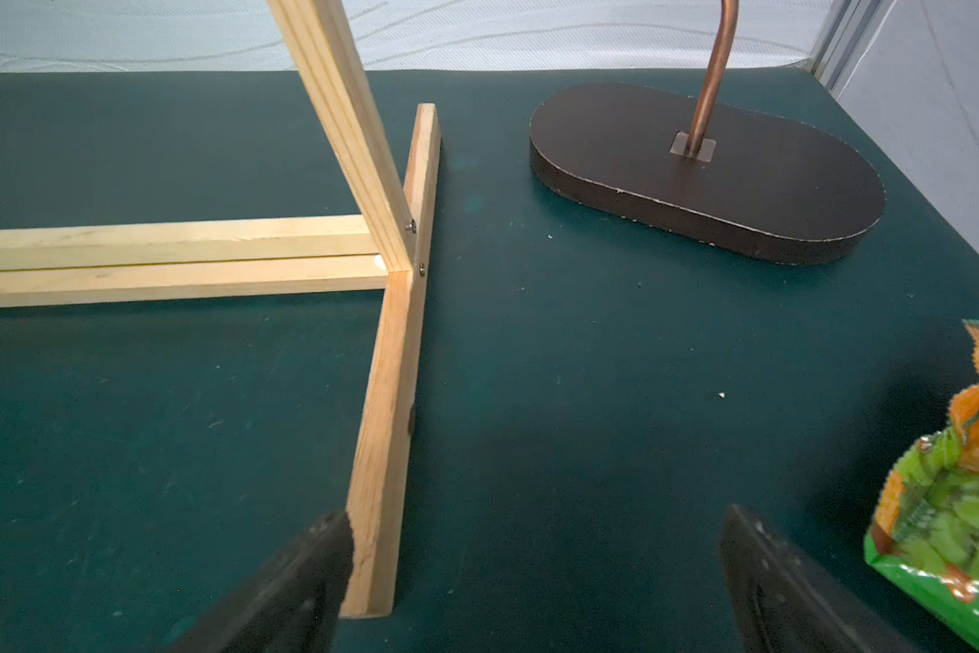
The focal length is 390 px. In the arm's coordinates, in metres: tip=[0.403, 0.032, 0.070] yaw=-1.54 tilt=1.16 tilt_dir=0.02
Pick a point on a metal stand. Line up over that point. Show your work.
Metal stand: at (703, 172)
Where the gripper would land: (525, 576)
Offset right in the picture ≈ 0.110 m
Offset up in the picture ≈ 0.203 m
Picture right, in the arm's axes = (cos(yaw), sin(yaw)) = (cos(-1.54), sin(-1.54)) = (0.031, -1.000)
Picture up, in the arm's axes = (-sin(yaw), cos(yaw)) = (1.000, 0.031)
Move = offset right × picture right + offset up × picture up = 0.110 × (0.031, -1.000) + 0.203 × (1.000, 0.031) = (0.206, -0.104) m
Target = tip + move = (0.403, 0.032) + (0.206, -0.104) = (0.609, -0.072) m
Distance to move = √(0.206² + (-0.104)²) = 0.231 m
Lined up before moving (within 0.02 m)? 0.231 ≥ 0.02, so no
